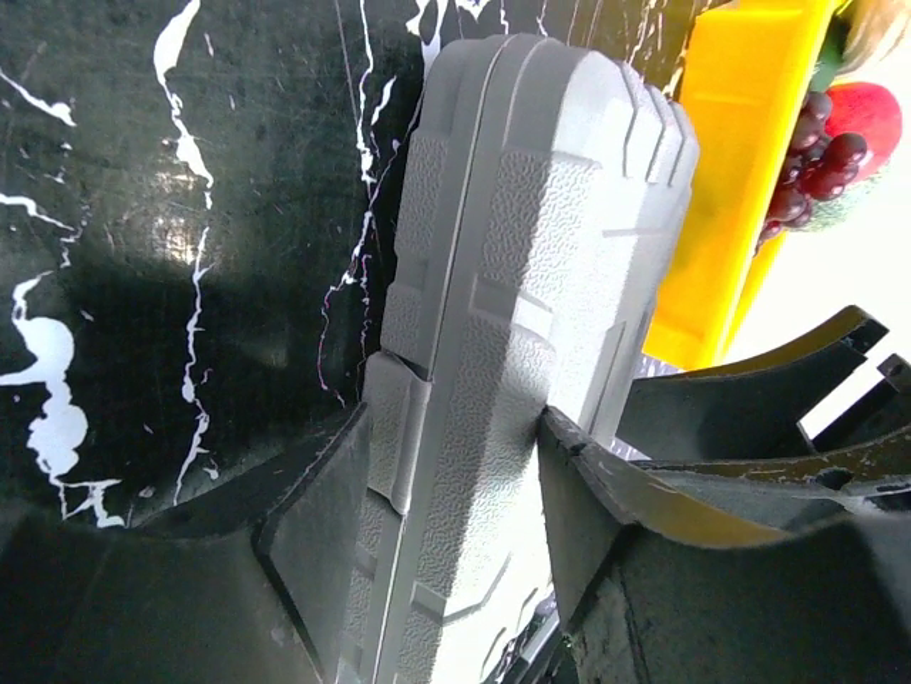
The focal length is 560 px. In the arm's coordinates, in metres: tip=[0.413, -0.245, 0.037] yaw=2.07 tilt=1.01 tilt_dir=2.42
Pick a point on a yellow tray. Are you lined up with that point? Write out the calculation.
Yellow tray: at (755, 49)
Where the gripper would land if lowered straight down: (450, 419)
Gap right in the picture: about 0.244 m
Gap up in the picture: about 0.076 m
Picture right, in the arm's axes = (cos(yaw), sin(yaw)) = (cos(2.07), sin(2.07)) = (-0.479, 0.878)
Picture up, in the arm's axes = (-sin(yaw), cos(yaw)) = (-0.878, -0.479)
Move = gap right * picture right + gap up * picture up = 0.244 * (-0.479, 0.878) + 0.076 * (-0.878, -0.479) = (-0.184, 0.178) m
Target = tip + move = (0.413, -0.245) + (-0.184, 0.178) = (0.229, -0.067) m
Distance to move = sqrt((-0.184)^2 + 0.178^2) = 0.256 m
Lined up (within 0.02 m)? 0.256 >= 0.02, so no
